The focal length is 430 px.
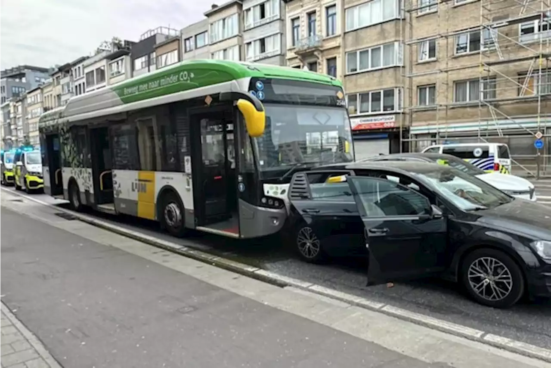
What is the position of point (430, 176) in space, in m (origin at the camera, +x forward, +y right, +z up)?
(5.44, 1.94, 0.10)

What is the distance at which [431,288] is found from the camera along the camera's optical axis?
17.4 feet

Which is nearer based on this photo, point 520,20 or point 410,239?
point 410,239

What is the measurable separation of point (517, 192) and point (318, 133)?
219 inches

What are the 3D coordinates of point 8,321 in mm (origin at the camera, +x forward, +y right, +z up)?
(4461, -2740, -1413)

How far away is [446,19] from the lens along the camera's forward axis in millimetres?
26016

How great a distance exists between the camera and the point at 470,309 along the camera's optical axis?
4.63 metres

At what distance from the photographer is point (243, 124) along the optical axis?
6.55m

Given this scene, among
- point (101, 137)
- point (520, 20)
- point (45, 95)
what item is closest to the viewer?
point (101, 137)

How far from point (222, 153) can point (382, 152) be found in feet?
75.1

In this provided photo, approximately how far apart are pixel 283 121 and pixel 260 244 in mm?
2442

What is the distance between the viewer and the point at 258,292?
5.35 metres

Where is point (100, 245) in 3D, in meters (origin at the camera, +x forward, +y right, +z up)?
(8.25, -3.32, -1.17)

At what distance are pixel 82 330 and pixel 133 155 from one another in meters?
5.81

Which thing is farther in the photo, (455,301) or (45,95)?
(45,95)

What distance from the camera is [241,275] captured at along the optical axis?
6109mm

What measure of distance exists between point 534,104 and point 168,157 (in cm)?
2180

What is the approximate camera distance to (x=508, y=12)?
23.7m

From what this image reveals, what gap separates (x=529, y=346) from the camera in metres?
3.77

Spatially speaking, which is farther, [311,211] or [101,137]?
[101,137]

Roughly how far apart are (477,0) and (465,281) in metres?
24.7

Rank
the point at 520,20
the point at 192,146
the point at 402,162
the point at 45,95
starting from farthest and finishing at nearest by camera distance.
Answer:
1. the point at 45,95
2. the point at 520,20
3. the point at 192,146
4. the point at 402,162

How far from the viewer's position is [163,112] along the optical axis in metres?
8.37
